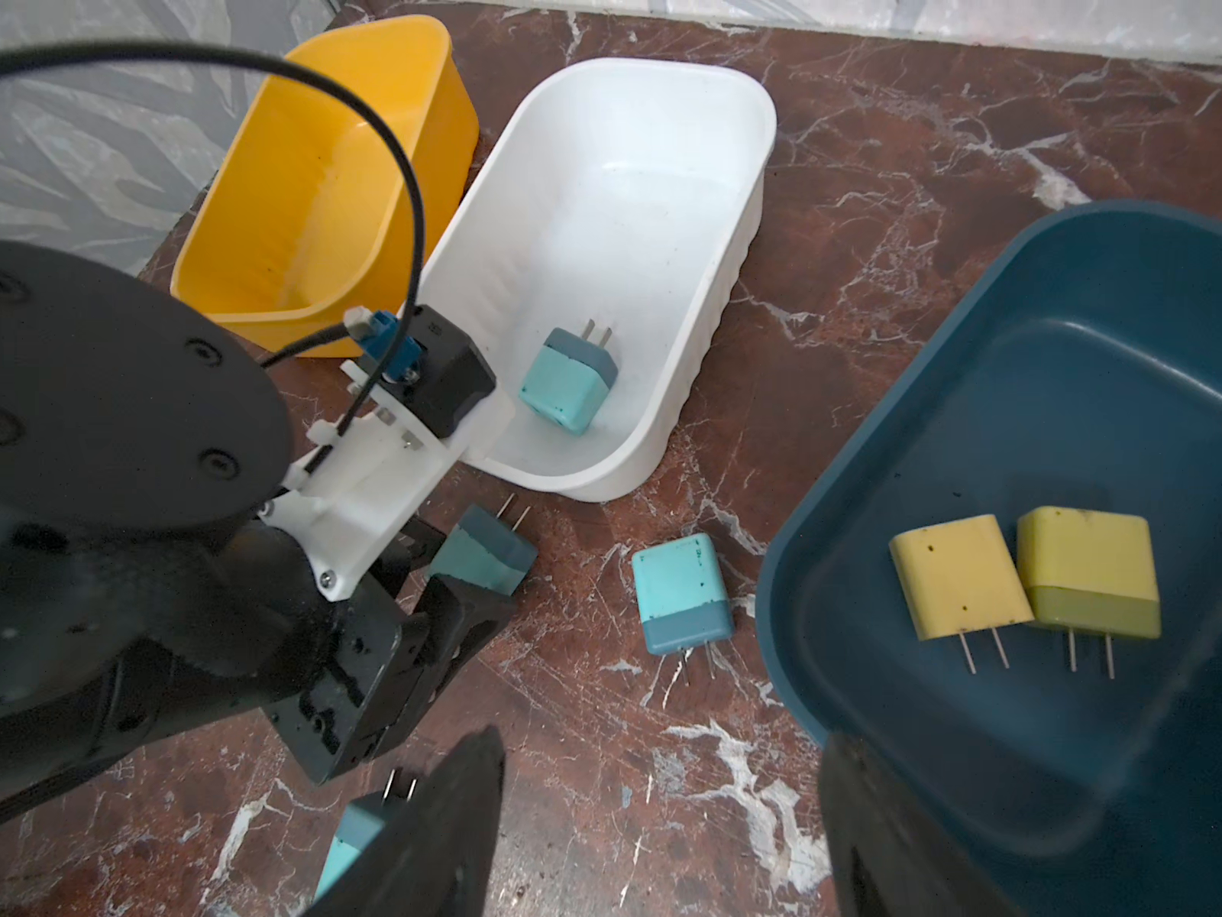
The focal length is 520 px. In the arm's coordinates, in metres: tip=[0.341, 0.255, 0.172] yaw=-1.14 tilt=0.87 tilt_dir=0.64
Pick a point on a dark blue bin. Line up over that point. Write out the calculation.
Dark blue bin: at (1160, 371)
Where the gripper would land: (740, 714)
Error right in the picture ≈ 0.206 m
Error up in the picture ≈ 0.144 m
Picture right, in the arm's axes = (cos(yaw), sin(yaw)) = (cos(-1.14), sin(-1.14)) = (0.418, -0.909)
Picture up, in the arm's axes = (-sin(yaw), cos(yaw)) = (0.909, 0.418)
Move = error right × picture right + error up × picture up = 0.206 × (0.418, -0.909) + 0.144 × (0.909, 0.418) = (0.217, -0.127) m
Goal = tip + move = (0.341, 0.255) + (0.217, -0.127) = (0.558, 0.128) m
Distance to move = √(0.217² + (-0.127)²) = 0.251 m
Lined up already (within 0.02 m)? 0.251 ≥ 0.02, so no
